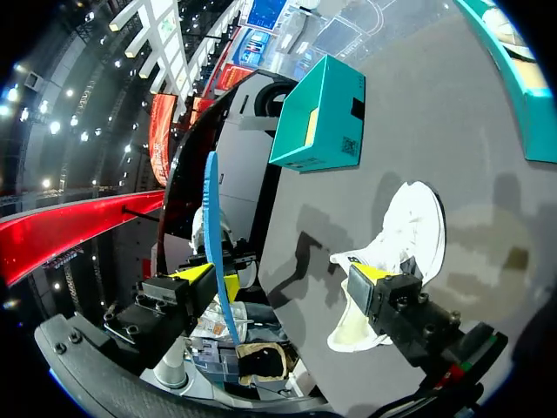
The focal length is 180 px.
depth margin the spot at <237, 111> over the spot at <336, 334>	2.22 meters.
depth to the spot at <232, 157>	2.49 meters.
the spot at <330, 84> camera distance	0.39 meters.
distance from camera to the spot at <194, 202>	2.47 meters.
